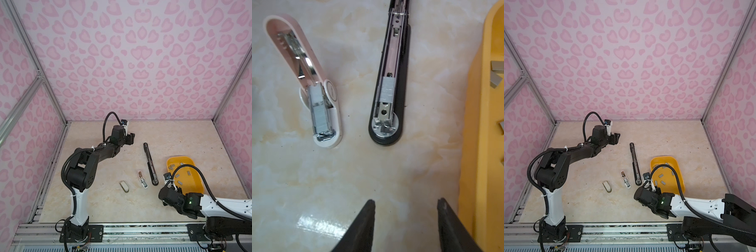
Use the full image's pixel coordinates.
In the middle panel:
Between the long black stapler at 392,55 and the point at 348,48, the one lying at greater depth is the point at 348,48.
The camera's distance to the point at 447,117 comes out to 14.8 cm.
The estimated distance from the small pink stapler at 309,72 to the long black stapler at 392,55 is 8.3 cm.
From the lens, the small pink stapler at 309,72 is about 15.4 cm away.
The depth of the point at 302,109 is 18.2 cm.
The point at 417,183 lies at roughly 13.7 cm from the camera.
